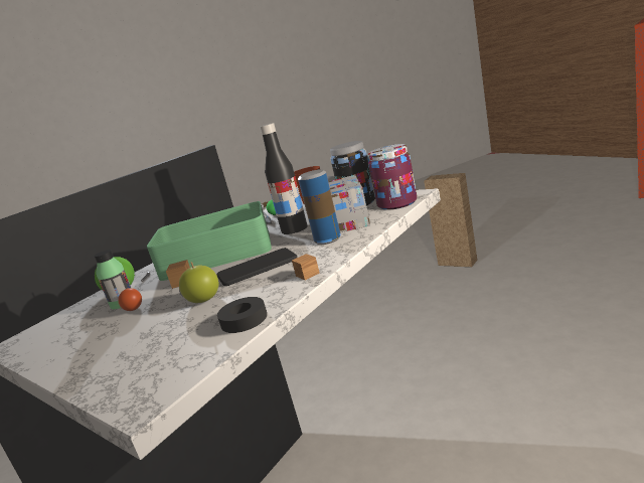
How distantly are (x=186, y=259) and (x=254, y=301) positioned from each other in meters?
0.288

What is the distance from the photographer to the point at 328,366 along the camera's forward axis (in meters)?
2.164

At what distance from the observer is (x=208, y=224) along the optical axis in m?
1.031

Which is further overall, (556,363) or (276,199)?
(556,363)

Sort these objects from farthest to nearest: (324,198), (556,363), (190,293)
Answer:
(556,363) > (324,198) > (190,293)

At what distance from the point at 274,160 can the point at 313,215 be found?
16.9 centimetres

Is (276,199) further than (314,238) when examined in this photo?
Yes

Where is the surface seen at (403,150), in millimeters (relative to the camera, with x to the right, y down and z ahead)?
(162, -184, 952)

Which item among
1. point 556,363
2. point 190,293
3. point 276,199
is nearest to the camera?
point 190,293

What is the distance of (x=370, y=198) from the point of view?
105.7cm

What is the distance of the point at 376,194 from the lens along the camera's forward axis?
39.10 inches

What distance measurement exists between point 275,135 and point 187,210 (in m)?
0.511

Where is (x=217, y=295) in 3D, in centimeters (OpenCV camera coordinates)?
(-17.4, 9.0, 76.6)

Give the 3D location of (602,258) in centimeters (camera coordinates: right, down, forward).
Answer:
(146.1, 8.6, 256.5)

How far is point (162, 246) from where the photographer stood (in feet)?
2.879

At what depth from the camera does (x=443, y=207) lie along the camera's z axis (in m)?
2.742

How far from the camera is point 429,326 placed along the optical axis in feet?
7.554

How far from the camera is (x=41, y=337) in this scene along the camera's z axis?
76.7 centimetres

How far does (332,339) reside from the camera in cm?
237.9

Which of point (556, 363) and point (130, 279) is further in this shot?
point (556, 363)

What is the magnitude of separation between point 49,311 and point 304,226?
24.62 inches

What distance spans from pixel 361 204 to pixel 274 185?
189 millimetres

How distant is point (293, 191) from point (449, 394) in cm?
122.7
